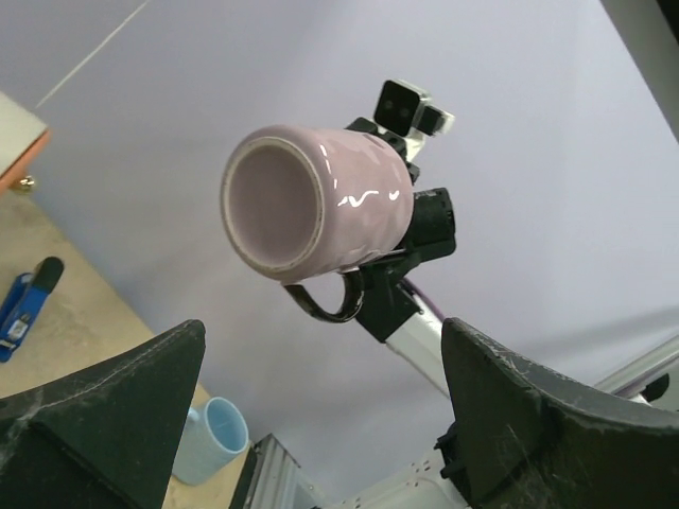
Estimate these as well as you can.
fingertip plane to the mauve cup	7 cm
